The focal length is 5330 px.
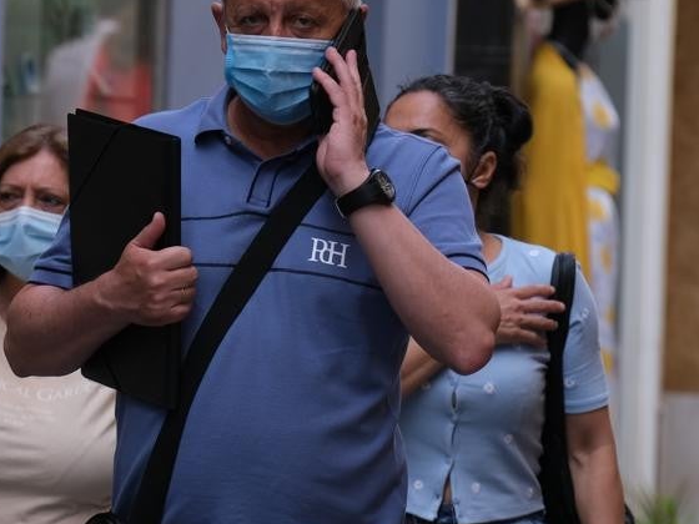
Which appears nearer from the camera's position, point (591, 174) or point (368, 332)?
point (368, 332)

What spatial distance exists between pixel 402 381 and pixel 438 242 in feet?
6.87

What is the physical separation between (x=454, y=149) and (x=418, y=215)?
97.3 inches

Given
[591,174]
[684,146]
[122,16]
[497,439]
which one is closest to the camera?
[497,439]

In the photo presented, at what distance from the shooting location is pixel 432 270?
8.03 metres

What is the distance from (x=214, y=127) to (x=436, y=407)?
202cm

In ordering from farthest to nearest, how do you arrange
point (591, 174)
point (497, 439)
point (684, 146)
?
point (684, 146), point (591, 174), point (497, 439)

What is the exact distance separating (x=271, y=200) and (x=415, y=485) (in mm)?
2061

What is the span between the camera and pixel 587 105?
74.8ft

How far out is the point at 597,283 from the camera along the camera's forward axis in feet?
76.6

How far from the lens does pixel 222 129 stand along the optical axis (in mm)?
8553

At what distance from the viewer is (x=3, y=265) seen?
10775 mm

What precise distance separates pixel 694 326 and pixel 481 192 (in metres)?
19.1

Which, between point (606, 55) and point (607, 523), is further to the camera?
point (606, 55)

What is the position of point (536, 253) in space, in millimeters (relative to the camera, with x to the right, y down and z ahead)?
(380, -17, 10856)

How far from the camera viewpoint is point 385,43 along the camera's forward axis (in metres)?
21.6

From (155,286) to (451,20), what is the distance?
14549 millimetres

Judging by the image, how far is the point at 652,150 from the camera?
2694cm

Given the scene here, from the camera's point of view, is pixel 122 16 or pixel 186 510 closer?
pixel 186 510

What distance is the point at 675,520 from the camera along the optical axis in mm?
25512

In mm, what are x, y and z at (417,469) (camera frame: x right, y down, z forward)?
(133, 406, 10420)

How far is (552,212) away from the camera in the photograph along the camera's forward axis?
21.9m

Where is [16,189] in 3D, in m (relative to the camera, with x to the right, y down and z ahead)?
(-0.68, -0.15, 10.88)
